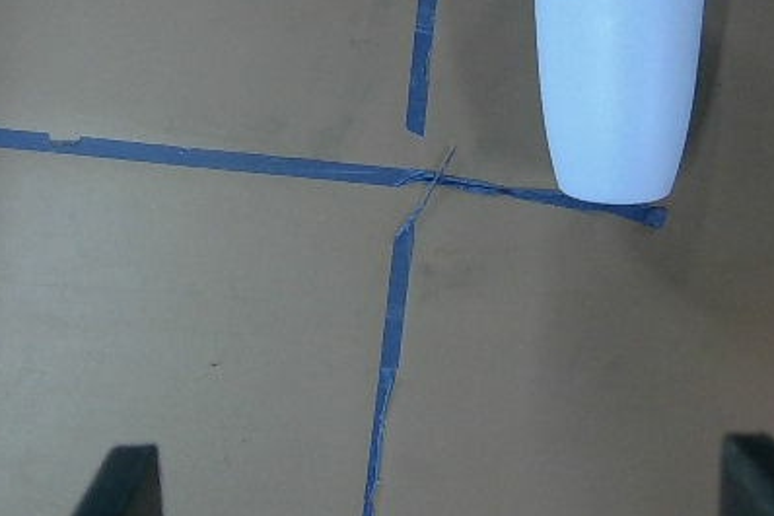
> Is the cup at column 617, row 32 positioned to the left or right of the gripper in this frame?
right
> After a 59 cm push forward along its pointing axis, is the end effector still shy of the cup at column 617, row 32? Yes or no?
no
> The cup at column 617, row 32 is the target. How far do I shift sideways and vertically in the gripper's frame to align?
right by 9.6 cm / up by 7.7 cm
